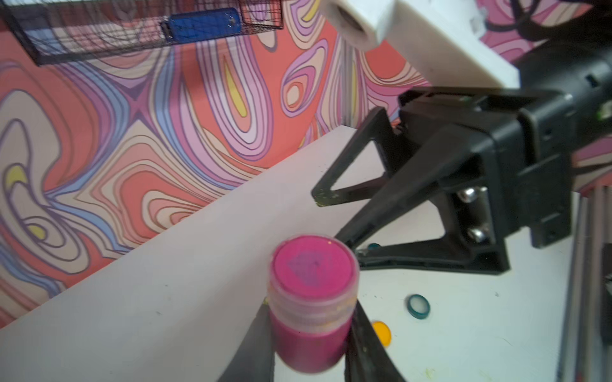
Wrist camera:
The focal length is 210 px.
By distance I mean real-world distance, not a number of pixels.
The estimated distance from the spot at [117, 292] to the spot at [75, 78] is 39 cm.
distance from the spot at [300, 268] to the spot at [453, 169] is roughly 8 cm
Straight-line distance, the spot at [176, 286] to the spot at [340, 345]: 47 cm.
